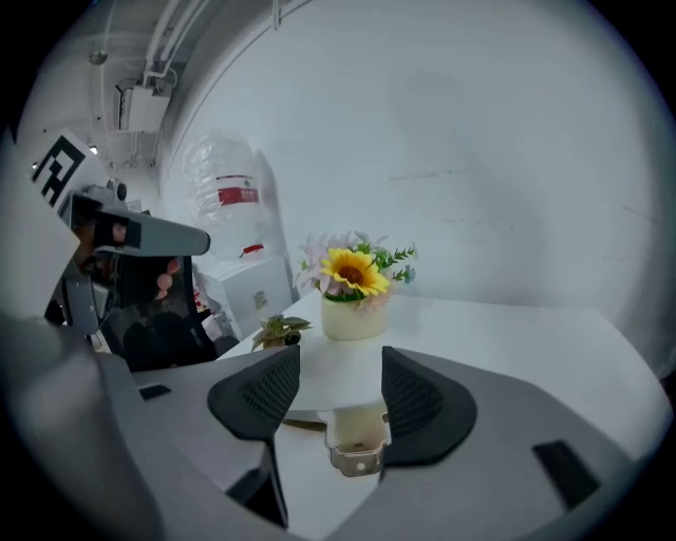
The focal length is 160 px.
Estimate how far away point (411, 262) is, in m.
0.427
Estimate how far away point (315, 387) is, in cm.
19.2
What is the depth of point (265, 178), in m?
0.581
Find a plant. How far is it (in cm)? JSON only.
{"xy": [277, 330], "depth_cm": 21.4}
